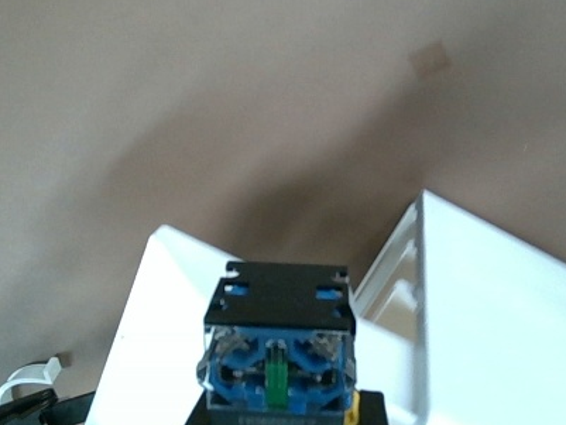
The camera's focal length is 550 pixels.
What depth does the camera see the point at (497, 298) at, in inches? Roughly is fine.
15in or so.
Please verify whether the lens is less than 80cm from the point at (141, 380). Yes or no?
Yes
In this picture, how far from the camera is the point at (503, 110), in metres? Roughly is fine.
Its depth is about 0.45m.
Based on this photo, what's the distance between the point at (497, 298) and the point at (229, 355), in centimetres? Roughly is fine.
I'd say 31cm.
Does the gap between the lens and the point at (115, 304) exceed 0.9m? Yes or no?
No
